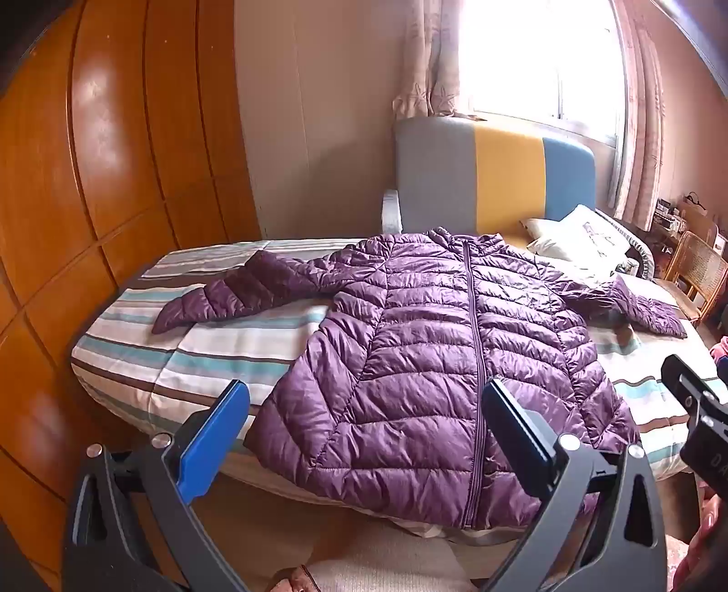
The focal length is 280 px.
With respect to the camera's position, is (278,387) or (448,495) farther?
(278,387)

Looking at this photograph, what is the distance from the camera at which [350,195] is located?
155.7 centimetres

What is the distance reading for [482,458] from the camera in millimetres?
215

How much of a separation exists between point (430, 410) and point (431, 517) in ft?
0.356

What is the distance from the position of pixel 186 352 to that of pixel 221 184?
124.9 centimetres

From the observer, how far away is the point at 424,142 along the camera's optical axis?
3.539 feet

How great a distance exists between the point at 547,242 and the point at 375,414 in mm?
914

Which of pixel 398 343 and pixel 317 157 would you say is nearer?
pixel 398 343

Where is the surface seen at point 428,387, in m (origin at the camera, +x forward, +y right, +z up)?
(0.280, 0.069, -0.087)

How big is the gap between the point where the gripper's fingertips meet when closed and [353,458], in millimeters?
145

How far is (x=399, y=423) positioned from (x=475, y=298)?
277mm

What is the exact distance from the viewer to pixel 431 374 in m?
0.295

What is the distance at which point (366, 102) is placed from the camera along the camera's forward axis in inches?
47.79

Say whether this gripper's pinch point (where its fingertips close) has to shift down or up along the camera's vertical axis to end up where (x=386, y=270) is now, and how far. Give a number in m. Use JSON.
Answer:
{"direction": "up", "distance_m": 0.097}

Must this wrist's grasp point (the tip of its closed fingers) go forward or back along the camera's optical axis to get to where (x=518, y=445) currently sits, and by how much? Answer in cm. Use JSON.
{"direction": "back", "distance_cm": 5.4}

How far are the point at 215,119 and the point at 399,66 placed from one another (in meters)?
1.004

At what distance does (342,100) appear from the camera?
4.021ft

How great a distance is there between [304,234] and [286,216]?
16.5 centimetres

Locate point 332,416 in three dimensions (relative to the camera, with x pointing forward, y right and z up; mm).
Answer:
(269, -31, -114)

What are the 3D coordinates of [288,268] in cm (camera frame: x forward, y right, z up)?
(48.5, -13.3, 6.4)

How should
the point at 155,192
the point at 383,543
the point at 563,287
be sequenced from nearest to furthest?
the point at 383,543, the point at 563,287, the point at 155,192

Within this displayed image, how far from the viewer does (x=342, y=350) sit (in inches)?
13.17

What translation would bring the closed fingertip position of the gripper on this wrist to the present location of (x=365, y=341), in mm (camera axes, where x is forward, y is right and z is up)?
(225, 3, -12)

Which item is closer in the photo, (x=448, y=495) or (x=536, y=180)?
(x=448, y=495)

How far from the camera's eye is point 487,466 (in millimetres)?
207

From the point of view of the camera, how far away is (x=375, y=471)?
21.8cm

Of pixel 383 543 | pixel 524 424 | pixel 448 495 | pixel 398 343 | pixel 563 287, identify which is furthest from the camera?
pixel 563 287
